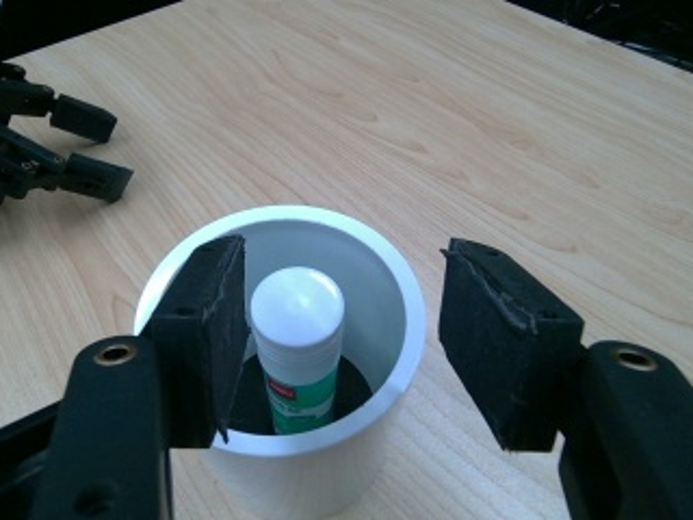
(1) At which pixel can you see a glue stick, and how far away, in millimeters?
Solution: (299, 326), 124 mm
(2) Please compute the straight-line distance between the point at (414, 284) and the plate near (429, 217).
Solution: plate not found
